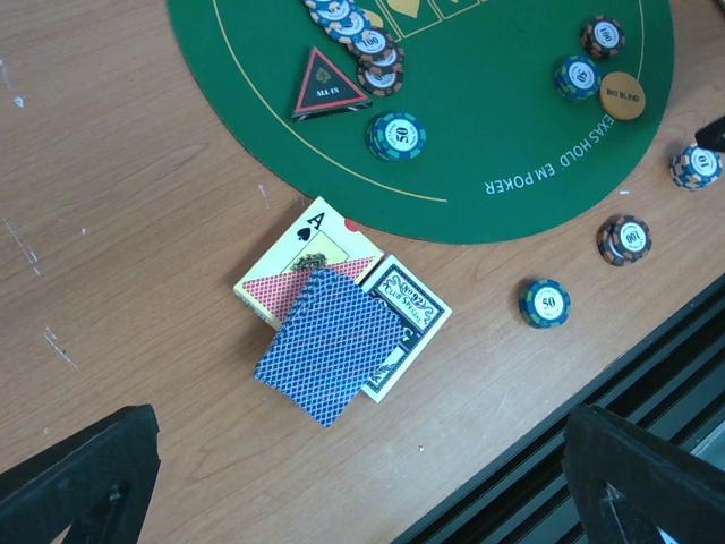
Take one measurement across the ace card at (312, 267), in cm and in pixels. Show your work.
True size ≈ 9.6 cm
Edge pixels: (264, 320), (354, 223)
Size in the image = √((354 - 264)² + (320 - 223)²) = 132 px
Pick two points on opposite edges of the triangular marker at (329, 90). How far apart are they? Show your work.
True size ≈ 5.7 cm
Edge pixels: (302, 83), (371, 103)
Size in the image = √((371 - 302)² + (103 - 83)²) = 72 px
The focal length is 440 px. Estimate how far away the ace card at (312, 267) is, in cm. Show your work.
Distance from the camera = focal length · true size / size in the image = 440 · 9.6 / 132 = 32.0 cm
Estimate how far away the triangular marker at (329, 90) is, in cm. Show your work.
Distance from the camera = focal length · true size / size in the image = 440 · 5.7 / 72 = 34.8 cm
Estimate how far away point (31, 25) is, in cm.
32.9
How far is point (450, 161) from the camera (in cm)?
37.5
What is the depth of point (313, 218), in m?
0.325
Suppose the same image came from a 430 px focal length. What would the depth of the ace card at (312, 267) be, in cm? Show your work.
Distance from the camera = focal length · true size / size in the image = 430 · 9.6 / 132 = 31.3 cm
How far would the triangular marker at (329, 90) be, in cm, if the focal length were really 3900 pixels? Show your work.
Distance from the camera = focal length · true size / size in the image = 3900 · 5.7 / 72 = 308.8 cm
